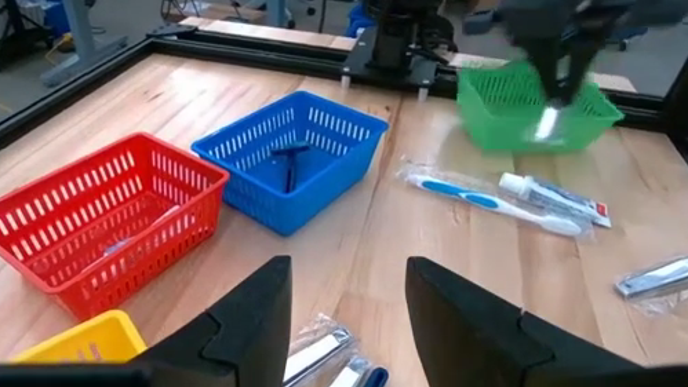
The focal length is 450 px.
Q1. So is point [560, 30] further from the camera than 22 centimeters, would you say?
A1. Yes

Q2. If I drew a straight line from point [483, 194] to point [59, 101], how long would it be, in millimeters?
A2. Around 484 millimeters, point to point.

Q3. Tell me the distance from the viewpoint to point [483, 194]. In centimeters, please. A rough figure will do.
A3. Maybe 43 centimeters.

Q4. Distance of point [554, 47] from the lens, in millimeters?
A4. 427 millimeters or so.

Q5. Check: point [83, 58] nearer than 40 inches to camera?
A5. No

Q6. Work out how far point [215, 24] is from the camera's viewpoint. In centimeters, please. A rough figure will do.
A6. I'd say 76 centimeters.

